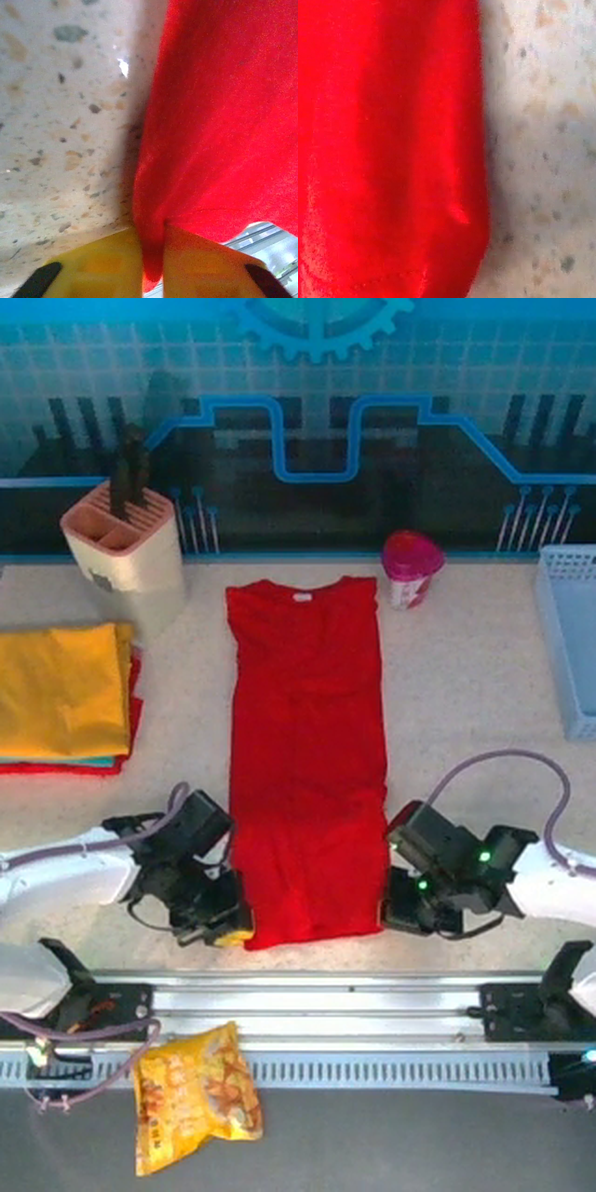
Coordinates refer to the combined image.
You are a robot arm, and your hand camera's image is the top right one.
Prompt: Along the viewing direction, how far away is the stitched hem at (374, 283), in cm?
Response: 8.9

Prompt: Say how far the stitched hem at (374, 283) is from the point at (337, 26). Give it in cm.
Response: 5.3

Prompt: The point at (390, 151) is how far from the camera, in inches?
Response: 3.3

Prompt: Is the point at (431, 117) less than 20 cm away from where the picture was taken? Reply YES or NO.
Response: YES

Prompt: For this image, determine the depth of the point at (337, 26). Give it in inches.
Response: 3.2

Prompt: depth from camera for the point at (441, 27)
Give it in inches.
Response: 3.0

